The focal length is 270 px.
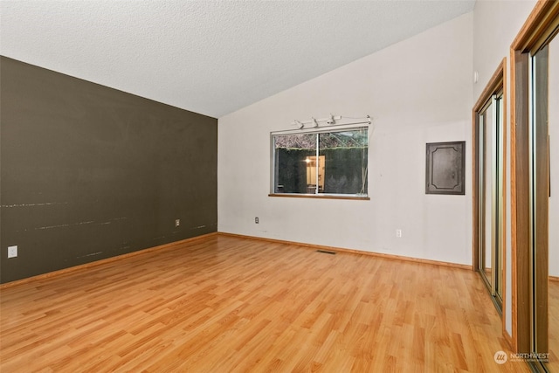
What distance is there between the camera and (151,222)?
442 centimetres

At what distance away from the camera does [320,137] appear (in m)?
4.77

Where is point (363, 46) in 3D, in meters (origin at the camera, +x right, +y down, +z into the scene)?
(1.23, -2.03, 3.92)

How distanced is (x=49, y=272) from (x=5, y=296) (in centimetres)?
56

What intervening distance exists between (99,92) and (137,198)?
5.22 feet

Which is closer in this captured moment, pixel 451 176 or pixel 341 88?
pixel 451 176

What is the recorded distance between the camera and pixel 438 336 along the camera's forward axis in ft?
6.47

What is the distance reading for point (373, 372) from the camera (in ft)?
5.25

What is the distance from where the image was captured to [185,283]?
119 inches

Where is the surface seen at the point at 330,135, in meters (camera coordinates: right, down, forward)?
(0.89, -0.88, 4.68)

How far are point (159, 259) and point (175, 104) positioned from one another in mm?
2623

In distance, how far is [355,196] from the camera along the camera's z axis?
4.42m

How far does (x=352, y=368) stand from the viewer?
164 cm

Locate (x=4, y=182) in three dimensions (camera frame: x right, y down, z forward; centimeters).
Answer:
(-295, -5, 289)

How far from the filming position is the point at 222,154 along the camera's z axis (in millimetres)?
5699

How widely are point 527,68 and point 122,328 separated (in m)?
3.33

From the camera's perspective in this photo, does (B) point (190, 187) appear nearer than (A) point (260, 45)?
No

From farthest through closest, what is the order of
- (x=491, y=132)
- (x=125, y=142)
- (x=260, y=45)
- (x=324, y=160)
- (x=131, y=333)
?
(x=324, y=160) → (x=125, y=142) → (x=260, y=45) → (x=491, y=132) → (x=131, y=333)

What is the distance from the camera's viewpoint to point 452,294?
2.73m

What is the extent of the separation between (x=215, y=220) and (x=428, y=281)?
4058 millimetres

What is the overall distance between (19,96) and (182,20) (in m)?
2.03

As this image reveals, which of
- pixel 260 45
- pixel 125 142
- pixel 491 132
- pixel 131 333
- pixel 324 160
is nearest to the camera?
pixel 131 333

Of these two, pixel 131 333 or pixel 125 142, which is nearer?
pixel 131 333
